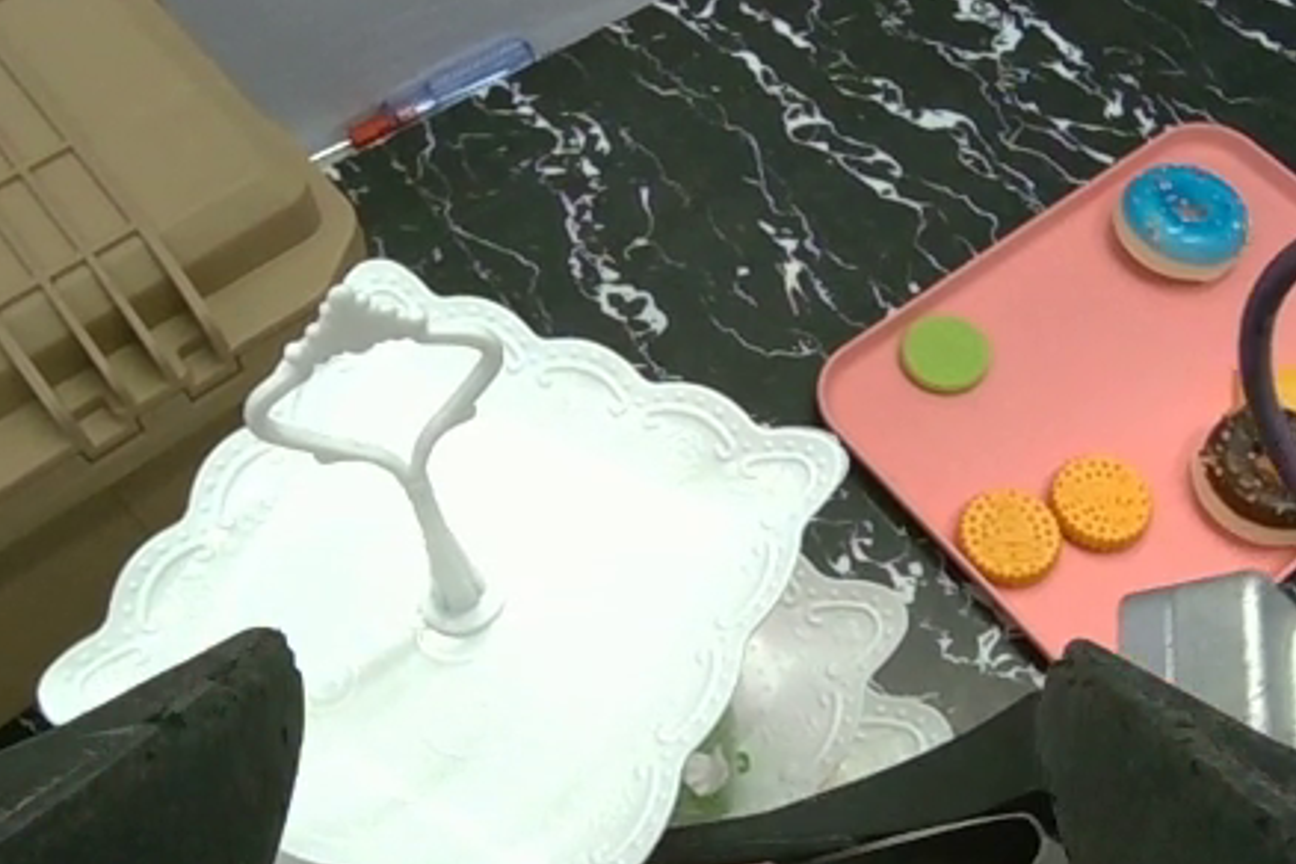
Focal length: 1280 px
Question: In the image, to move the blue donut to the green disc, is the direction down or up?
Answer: Down.

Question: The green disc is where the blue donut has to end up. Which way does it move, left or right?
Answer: Left.

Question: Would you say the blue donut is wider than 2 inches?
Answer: Yep.

